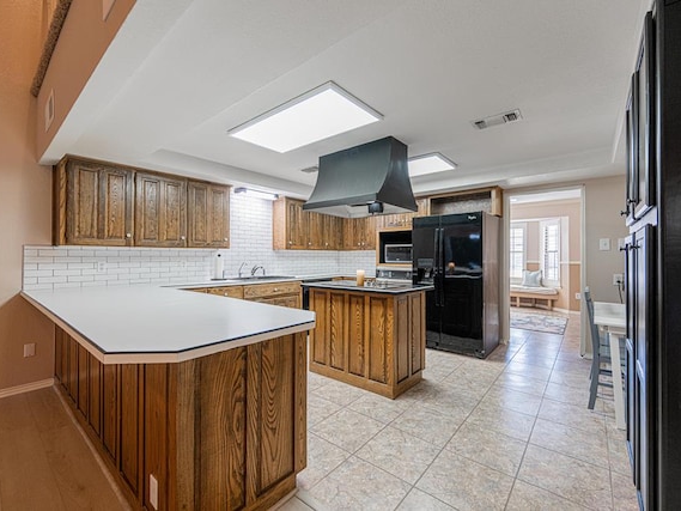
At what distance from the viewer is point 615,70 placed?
1.96 metres

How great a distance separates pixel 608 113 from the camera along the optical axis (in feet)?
8.39

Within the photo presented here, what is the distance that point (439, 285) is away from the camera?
427cm

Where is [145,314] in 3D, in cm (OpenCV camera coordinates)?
(-109, 33, 183)

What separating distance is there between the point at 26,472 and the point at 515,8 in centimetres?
354

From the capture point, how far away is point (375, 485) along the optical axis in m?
1.75

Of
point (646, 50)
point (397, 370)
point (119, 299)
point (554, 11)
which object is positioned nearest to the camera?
point (646, 50)

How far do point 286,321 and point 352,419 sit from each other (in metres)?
1.32

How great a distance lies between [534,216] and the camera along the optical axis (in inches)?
300

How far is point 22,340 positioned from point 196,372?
2.94 meters

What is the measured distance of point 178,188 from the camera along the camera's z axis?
12.9ft

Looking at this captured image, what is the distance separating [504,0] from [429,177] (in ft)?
10.9

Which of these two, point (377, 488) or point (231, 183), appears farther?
point (231, 183)

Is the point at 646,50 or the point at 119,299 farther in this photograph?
the point at 119,299

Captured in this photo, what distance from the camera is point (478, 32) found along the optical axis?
5.44 ft

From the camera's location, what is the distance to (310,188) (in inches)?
208

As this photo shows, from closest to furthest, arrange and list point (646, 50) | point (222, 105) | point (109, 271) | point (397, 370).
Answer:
point (646, 50)
point (222, 105)
point (397, 370)
point (109, 271)

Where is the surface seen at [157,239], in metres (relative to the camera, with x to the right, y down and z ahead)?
(-2.07, -0.18, 3.72)

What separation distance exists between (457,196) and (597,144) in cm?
194

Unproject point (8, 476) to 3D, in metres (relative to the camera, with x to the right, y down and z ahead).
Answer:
(-1.84, 1.23, 1.84)

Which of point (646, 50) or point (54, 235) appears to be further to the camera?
point (54, 235)

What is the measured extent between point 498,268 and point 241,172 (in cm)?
381

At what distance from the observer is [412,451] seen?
6.70ft
